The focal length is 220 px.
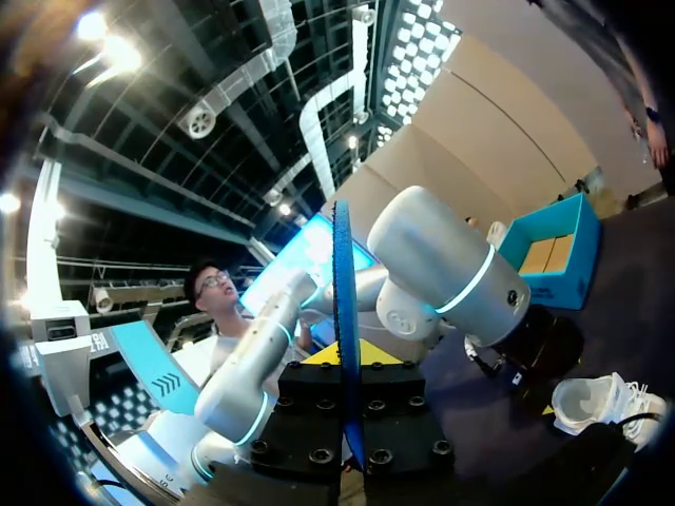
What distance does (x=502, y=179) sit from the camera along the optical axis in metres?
1.855

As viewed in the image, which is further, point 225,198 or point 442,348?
point 225,198

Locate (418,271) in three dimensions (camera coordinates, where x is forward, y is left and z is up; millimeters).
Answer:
(209, -64, -12)

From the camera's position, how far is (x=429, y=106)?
1.798 m

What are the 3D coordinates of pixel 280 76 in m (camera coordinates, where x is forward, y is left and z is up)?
(3.940, 1.812, 4.581)

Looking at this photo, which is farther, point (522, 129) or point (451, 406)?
point (522, 129)

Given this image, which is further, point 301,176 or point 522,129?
point 301,176

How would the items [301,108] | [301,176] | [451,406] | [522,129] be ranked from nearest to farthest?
[451,406]
[522,129]
[301,108]
[301,176]

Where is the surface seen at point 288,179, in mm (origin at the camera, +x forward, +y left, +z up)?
(6633, 2056, 2557)

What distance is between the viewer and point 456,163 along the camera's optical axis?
2005 millimetres

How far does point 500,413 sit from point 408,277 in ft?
1.574

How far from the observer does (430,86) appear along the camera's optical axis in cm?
162.8

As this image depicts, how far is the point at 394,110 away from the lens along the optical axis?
18.957 ft

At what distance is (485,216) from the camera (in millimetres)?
1978

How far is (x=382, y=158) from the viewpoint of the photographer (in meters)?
2.050

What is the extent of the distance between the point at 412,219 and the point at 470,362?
25.63 inches

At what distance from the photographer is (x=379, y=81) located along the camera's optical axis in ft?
17.095

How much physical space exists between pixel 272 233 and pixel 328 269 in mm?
7084

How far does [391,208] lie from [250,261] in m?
8.604

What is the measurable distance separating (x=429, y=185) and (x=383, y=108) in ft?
18.829

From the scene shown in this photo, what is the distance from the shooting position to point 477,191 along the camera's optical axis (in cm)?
198.6

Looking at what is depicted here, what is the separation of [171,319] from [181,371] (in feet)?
18.376

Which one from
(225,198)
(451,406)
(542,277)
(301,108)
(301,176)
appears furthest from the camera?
(301,176)
